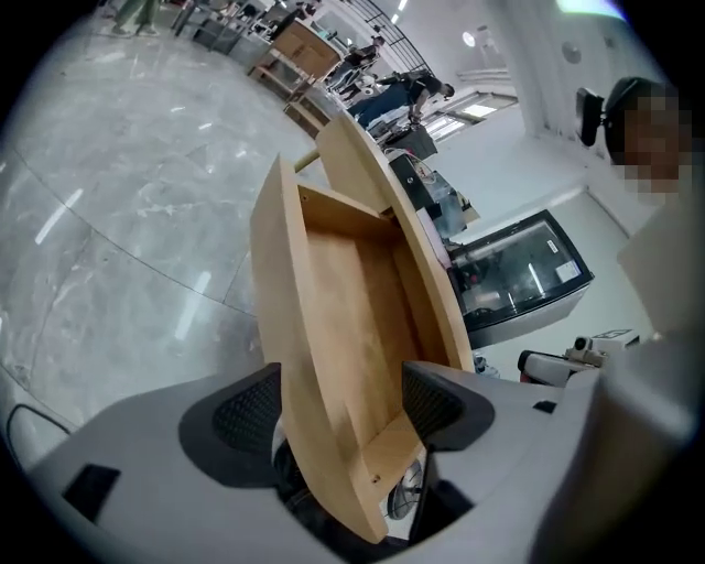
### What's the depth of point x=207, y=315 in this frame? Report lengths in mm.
330

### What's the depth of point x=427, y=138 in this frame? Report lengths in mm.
1858

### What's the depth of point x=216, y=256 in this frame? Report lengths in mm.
395

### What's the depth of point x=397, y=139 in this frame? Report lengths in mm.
1974

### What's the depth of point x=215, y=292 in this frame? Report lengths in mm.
364

